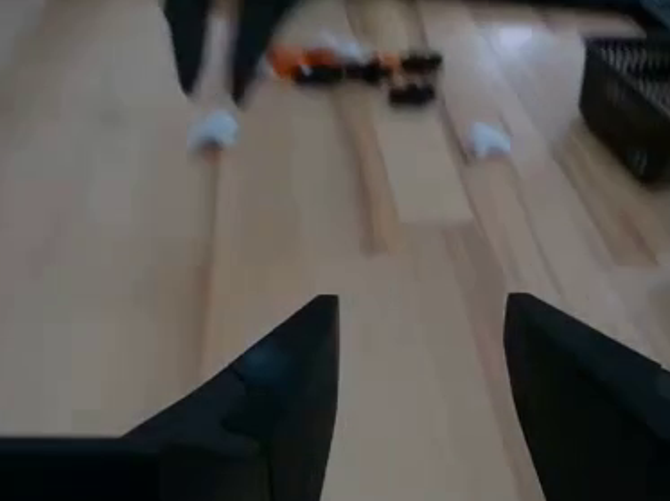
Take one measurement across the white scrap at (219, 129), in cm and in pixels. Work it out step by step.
True size ≈ 2.8 cm
Edge pixels: (190, 131), (238, 128)
Apparent size = √((238 − 190)² + (131 − 128)²) = 48 px
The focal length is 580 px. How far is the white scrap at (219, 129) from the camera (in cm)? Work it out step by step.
Distance from the camera = focal length × true size / apparent size = 580 × 2.8 / 48 = 33.8 cm
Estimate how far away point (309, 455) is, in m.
0.080
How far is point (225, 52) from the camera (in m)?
0.412
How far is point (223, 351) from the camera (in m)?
0.230
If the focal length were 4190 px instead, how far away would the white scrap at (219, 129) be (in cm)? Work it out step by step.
Distance from the camera = focal length × true size / apparent size = 4190 × 2.8 / 48 = 244.4 cm
